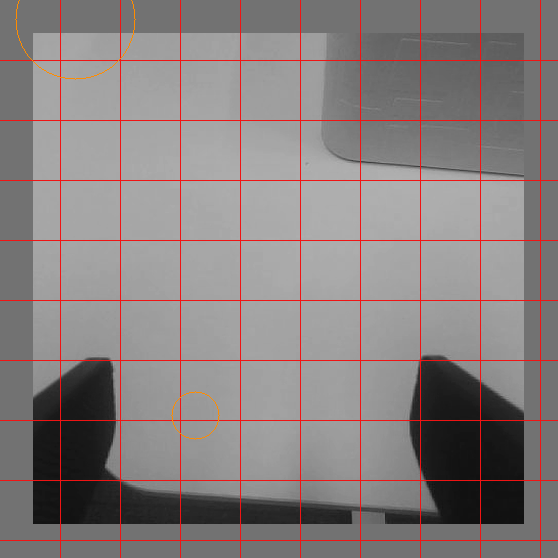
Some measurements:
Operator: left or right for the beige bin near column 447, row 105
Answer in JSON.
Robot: {"value": "right"}
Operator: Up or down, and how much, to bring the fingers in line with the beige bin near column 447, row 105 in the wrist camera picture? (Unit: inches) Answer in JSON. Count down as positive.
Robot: {"down_in": -1.7}
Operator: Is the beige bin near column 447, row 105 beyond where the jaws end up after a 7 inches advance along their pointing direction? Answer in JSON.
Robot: {"value": true}
